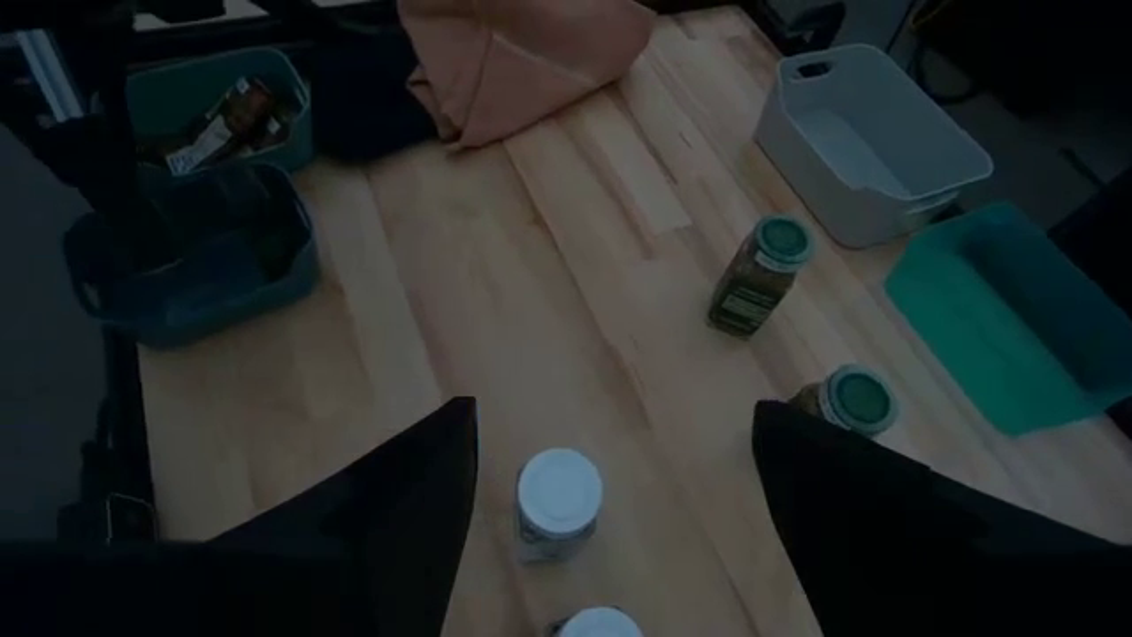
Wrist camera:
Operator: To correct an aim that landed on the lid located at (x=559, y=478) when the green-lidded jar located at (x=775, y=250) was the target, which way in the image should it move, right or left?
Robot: Right
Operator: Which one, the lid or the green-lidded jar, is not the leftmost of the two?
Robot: The green-lidded jar
